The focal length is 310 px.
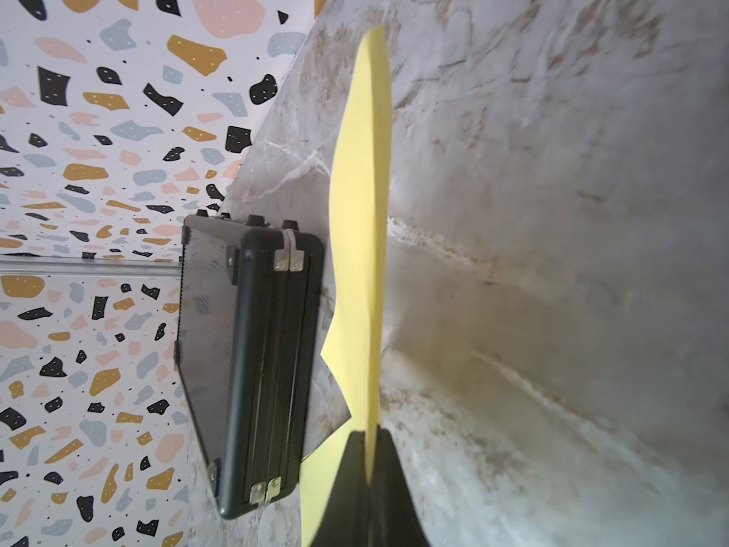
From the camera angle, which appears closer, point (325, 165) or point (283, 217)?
point (325, 165)

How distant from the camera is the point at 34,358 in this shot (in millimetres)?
662

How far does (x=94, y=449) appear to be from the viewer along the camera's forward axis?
2.221 feet

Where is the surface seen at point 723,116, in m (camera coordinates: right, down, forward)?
(0.095, -0.039, 0.079)

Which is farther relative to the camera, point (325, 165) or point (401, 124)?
point (325, 165)

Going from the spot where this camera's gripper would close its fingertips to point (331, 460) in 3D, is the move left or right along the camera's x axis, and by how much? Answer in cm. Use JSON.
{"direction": "left", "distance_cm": 2.6}

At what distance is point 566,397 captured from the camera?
10.6 centimetres

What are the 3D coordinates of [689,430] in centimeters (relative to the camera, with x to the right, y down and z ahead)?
(8.9, 4.0, 8.2)

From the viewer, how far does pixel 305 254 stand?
0.748 ft

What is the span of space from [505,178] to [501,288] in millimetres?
43

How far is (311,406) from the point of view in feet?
0.825

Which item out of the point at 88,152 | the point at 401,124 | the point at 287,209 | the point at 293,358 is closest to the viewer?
the point at 401,124

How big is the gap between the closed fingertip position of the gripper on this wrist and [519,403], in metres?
0.063

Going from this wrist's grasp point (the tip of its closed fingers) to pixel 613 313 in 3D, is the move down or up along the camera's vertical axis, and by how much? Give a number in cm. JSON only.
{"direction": "up", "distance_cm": 3.8}

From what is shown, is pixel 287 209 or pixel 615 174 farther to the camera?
pixel 287 209

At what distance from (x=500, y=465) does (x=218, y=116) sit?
0.468 metres

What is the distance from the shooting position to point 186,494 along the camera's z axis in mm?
740

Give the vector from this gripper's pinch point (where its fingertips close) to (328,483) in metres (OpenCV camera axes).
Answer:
(-0.028, 0.087, 0.121)

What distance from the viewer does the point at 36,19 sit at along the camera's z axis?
0.935 ft

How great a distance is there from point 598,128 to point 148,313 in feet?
3.102

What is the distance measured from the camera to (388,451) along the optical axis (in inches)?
3.22

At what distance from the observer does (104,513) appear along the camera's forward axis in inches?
26.04

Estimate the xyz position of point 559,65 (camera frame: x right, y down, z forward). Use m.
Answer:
(0.072, -0.072, 0.111)

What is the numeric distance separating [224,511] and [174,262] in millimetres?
752

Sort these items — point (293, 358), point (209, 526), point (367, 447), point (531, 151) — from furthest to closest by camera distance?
1. point (209, 526)
2. point (293, 358)
3. point (531, 151)
4. point (367, 447)

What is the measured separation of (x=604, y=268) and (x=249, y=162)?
0.414 m

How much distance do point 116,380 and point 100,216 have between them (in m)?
0.371
